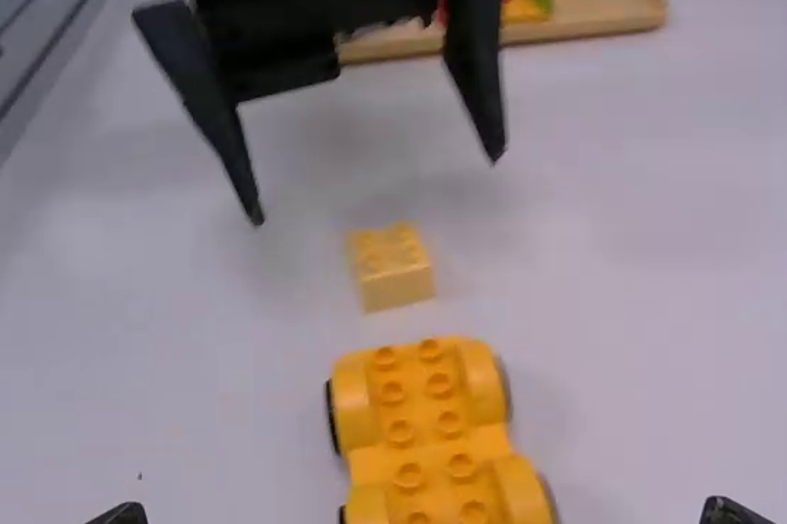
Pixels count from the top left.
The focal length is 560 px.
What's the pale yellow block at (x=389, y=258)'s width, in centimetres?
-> 3.3 cm
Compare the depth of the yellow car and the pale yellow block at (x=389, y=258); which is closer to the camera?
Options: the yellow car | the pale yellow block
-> the yellow car
